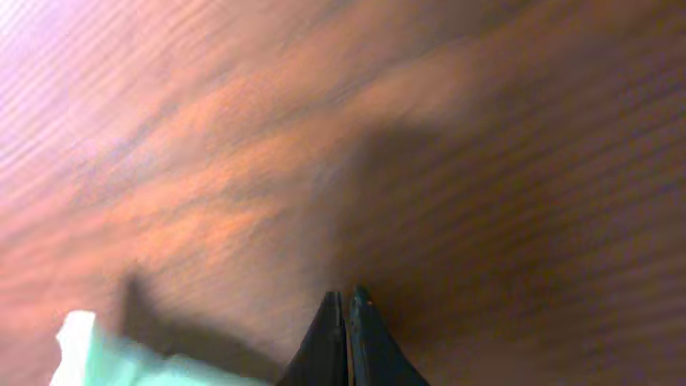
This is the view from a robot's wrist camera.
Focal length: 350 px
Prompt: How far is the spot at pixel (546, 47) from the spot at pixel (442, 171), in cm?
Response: around 3.7 cm

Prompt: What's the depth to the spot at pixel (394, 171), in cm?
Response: around 9.2 cm

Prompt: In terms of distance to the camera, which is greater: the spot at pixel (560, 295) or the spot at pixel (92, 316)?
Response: the spot at pixel (92, 316)

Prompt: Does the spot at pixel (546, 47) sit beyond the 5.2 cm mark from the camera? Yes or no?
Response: yes

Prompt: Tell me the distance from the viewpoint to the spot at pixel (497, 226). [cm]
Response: around 8.2 cm

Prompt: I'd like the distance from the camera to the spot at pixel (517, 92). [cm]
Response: around 8.2 cm

